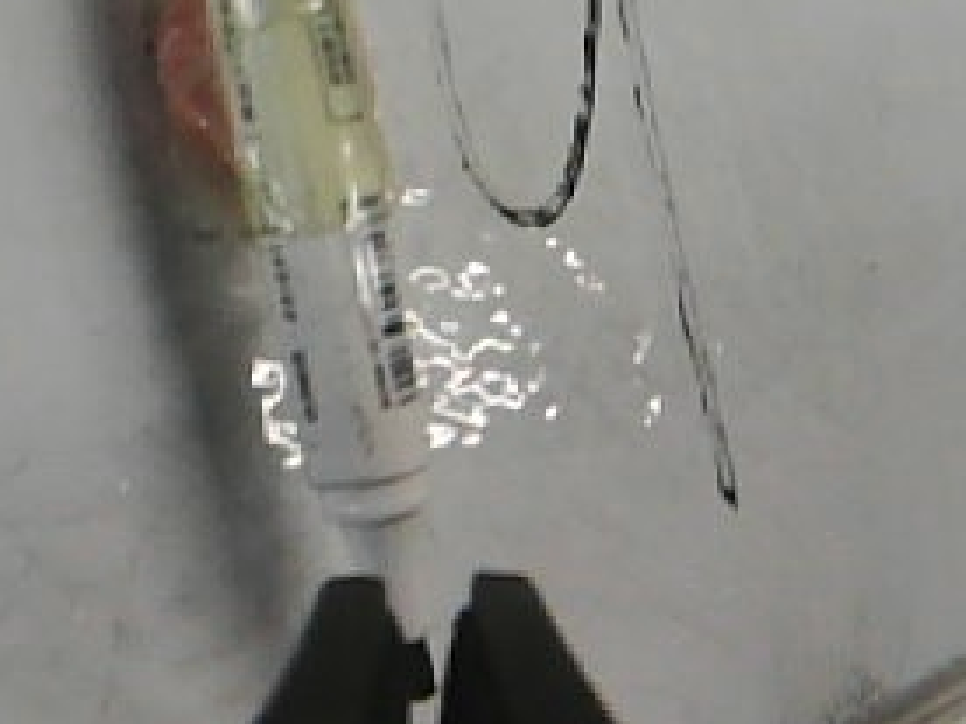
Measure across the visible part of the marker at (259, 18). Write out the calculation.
Actual size ≈ 1.6 cm
Edge pixels: (209, 29), (349, 1)
Apparent size = √((349 - 209)² + (29 - 1)²) = 143 px
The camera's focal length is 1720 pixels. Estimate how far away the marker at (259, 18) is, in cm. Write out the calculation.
Depth = focal length · actual size / apparent size = 1720 · 1.6 / 143 = 19.2 cm
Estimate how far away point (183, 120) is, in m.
0.199
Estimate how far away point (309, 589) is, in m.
0.210
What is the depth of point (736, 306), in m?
0.275
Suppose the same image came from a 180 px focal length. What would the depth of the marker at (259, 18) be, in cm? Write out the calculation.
Depth = focal length · actual size / apparent size = 180 · 1.6 / 143 = 2.0 cm
